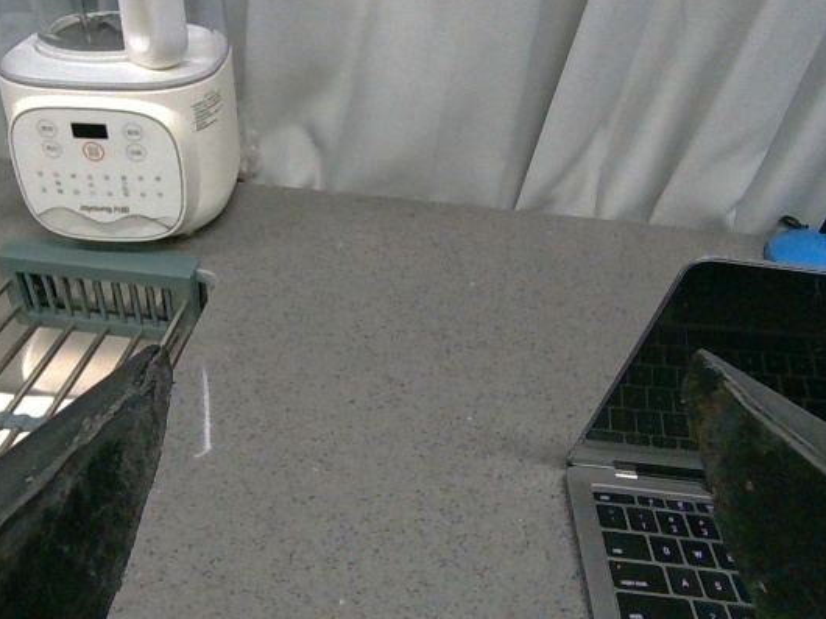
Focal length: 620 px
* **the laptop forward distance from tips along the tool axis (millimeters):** 168
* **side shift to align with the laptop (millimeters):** right 197
